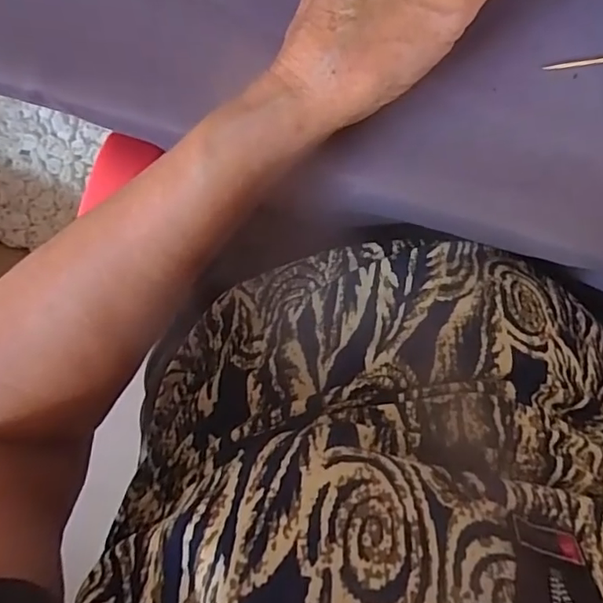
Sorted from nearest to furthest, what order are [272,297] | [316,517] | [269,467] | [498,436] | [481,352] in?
[316,517]
[269,467]
[498,436]
[481,352]
[272,297]

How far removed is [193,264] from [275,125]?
0.249 feet

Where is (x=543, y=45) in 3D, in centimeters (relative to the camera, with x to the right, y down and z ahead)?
(12.0, -12.7, 24.2)

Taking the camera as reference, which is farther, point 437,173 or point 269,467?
point 437,173

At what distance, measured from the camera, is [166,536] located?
19.8cm

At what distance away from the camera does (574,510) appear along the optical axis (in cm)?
21.0

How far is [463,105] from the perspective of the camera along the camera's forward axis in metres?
0.251

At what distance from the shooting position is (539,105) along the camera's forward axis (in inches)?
9.89

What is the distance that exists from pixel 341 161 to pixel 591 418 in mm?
174

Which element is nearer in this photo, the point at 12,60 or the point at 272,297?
the point at 12,60

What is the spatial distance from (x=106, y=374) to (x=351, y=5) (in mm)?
192

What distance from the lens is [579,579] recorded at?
0.189 meters

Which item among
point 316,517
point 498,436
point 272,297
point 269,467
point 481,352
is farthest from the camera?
point 272,297

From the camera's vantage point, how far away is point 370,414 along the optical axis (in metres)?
0.238

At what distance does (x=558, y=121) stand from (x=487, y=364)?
0.127m

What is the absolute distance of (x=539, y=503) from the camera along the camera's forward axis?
0.676 ft

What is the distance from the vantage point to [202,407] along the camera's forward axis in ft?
0.984

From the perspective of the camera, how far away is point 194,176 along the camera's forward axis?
20.8 cm

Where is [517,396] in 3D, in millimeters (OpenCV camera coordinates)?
(98, 40, 246)

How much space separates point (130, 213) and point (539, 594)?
19.6cm

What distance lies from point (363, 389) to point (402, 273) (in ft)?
0.227

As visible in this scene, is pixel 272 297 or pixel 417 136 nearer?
pixel 417 136

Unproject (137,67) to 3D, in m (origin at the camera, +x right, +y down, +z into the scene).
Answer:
(-0.079, -0.115, 0.254)
